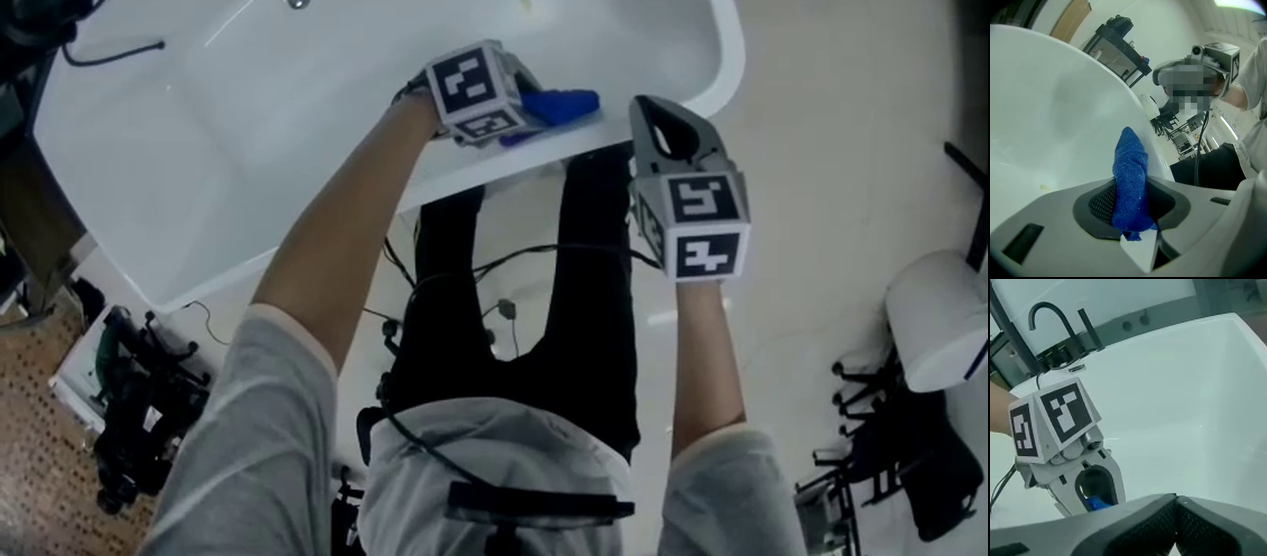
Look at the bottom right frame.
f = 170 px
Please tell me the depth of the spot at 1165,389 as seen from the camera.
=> roughly 686 millimeters
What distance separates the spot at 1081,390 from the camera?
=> roughly 214 millimeters
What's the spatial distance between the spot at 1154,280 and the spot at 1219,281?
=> roughly 363 millimeters
